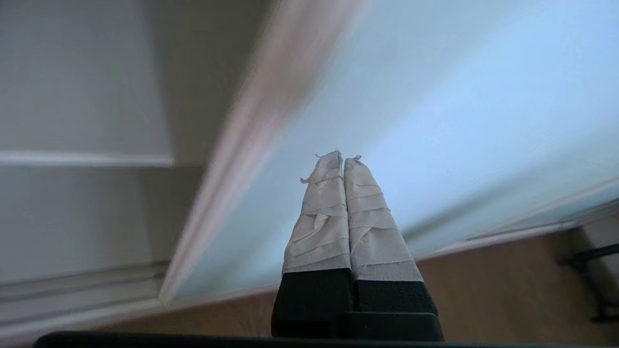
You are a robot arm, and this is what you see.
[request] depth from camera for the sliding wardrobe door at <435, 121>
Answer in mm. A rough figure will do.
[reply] Approximately 255 millimeters
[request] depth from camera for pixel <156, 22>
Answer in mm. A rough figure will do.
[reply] Approximately 504 millimeters
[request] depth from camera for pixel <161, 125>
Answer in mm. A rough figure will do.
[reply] Approximately 408 millimeters
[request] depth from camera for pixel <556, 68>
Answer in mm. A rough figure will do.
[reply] Approximately 234 millimeters
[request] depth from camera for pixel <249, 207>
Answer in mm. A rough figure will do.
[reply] Approximately 335 millimeters
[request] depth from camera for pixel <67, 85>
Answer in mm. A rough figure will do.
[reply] Approximately 377 millimeters
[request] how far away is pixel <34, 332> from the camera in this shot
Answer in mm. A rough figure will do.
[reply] Approximately 552 millimeters
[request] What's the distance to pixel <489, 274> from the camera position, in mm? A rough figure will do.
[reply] Approximately 1342 millimeters
